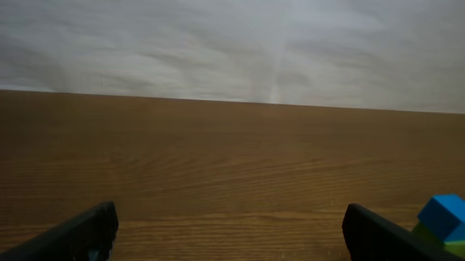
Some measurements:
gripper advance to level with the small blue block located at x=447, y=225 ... 9.2 centimetres
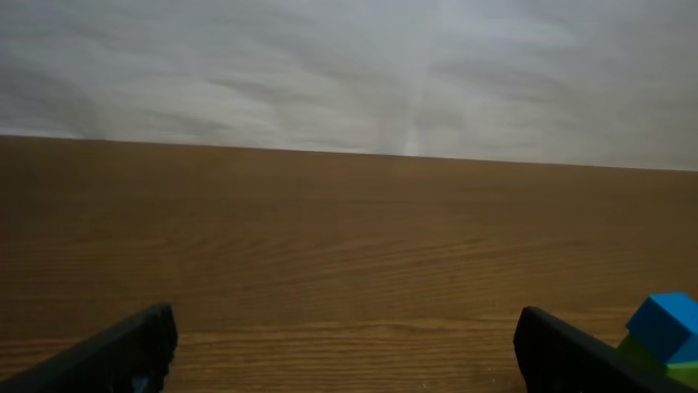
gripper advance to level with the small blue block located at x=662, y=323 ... 9.9 centimetres
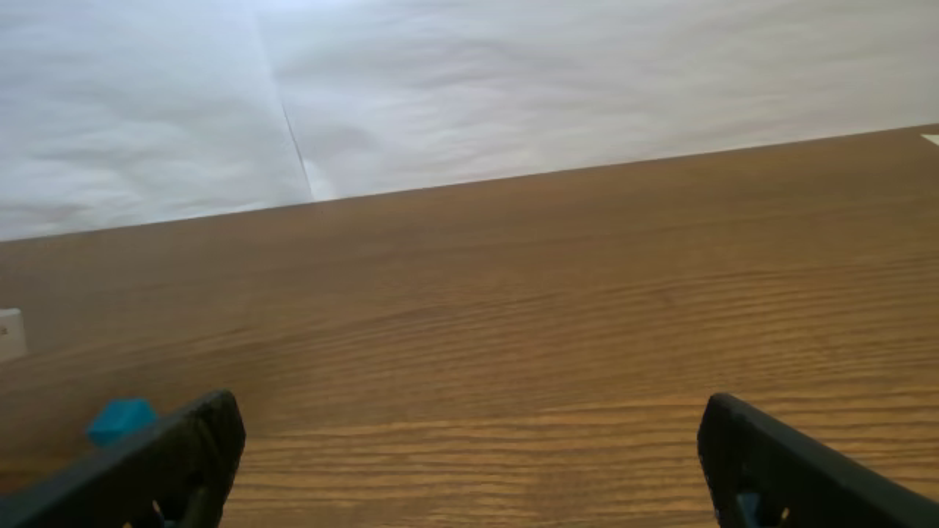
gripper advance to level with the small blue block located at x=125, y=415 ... 15.7 centimetres
